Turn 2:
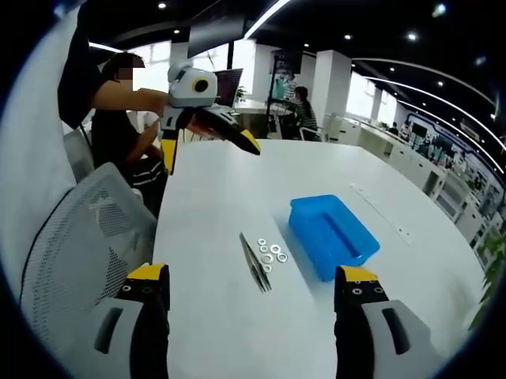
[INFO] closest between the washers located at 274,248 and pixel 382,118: the washers located at 274,248
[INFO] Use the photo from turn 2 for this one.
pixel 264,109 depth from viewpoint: 2.02 m
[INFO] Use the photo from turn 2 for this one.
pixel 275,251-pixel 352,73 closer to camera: pixel 275,251
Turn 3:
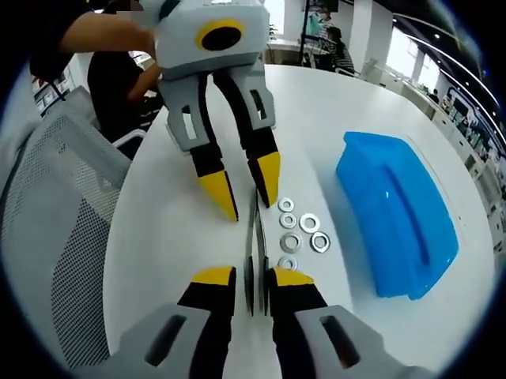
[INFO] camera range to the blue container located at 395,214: 0.09 m
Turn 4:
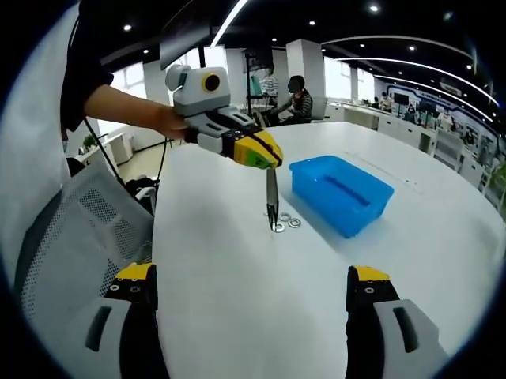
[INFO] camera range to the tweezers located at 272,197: 0.19 m
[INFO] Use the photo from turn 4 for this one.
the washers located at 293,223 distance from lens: 0.25 m
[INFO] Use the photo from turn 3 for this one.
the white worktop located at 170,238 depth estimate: 0.13 m
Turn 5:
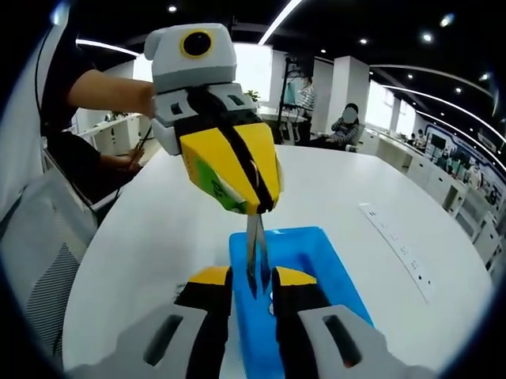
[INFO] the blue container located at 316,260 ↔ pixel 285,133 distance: 2.19 m
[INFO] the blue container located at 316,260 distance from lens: 0.20 m
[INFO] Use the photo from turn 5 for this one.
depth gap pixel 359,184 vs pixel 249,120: 0.36 m
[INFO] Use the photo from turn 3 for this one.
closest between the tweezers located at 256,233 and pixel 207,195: the tweezers located at 256,233
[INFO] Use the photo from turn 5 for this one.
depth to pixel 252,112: 0.10 m
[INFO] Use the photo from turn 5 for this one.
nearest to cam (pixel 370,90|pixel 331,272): pixel 331,272
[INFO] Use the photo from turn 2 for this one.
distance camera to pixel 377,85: 3.72 m
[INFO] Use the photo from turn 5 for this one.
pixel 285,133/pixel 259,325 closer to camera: pixel 259,325
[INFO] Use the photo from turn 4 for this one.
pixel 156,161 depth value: 2.71 m
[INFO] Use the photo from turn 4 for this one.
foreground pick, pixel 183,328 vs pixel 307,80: pixel 183,328
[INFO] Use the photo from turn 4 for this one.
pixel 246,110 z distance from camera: 2.01 m
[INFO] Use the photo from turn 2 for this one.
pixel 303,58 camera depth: 3.37 m
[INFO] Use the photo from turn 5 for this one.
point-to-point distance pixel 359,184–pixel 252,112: 0.49 m
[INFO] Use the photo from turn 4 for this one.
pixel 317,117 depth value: 2.03 m
